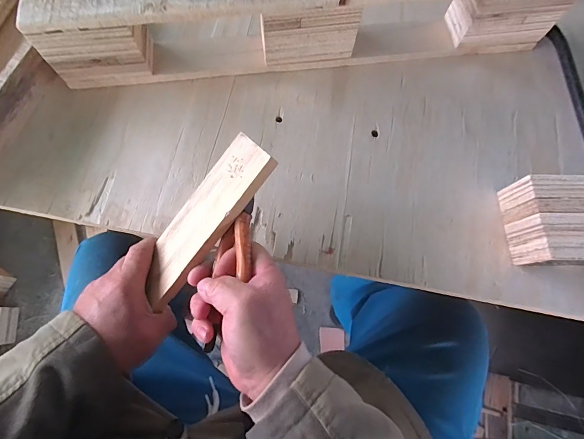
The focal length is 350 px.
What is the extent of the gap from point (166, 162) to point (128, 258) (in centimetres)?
14.7

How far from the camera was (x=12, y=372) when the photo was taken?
0.30 meters

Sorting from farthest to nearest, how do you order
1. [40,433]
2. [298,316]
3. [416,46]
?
[298,316] → [416,46] → [40,433]

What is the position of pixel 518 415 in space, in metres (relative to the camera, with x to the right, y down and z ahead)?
(0.495, 0.427, 0.871)

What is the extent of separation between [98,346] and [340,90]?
41.6 centimetres

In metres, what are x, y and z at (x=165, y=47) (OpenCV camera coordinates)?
(-0.186, -0.253, 0.486)

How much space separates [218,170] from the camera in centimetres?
36.6

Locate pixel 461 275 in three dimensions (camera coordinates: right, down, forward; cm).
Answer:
(19.2, 6.2, 43.2)

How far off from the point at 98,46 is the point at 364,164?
36.6cm

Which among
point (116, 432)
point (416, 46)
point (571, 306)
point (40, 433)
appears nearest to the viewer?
point (40, 433)

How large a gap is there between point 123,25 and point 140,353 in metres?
0.36

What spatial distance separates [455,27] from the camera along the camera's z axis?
1.609ft

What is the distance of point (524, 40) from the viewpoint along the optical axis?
50.1 cm

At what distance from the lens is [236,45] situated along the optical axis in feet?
1.65

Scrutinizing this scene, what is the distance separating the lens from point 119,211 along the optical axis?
0.43 meters

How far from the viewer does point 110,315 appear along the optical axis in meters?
0.32

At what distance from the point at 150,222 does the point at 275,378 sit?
246 mm

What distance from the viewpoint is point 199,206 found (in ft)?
1.20

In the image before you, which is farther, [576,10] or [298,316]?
[298,316]

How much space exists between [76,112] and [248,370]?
0.42 meters

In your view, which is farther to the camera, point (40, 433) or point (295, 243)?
point (295, 243)

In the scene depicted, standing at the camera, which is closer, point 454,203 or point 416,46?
point 454,203

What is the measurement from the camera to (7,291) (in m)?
0.98
